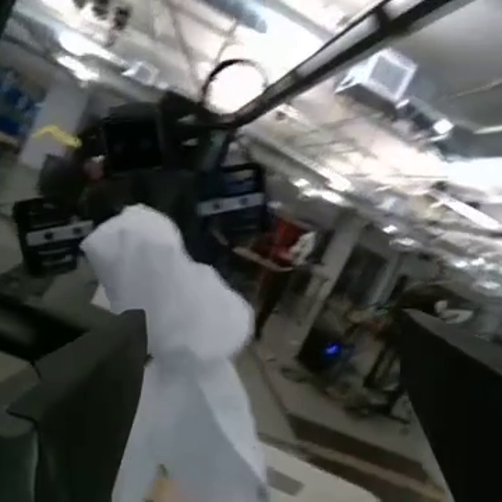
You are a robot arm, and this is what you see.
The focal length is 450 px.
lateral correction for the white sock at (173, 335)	Left.
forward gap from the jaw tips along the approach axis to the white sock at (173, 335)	0.104 metres.
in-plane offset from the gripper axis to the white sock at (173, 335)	Left 0.039 metres; down 0.064 metres.
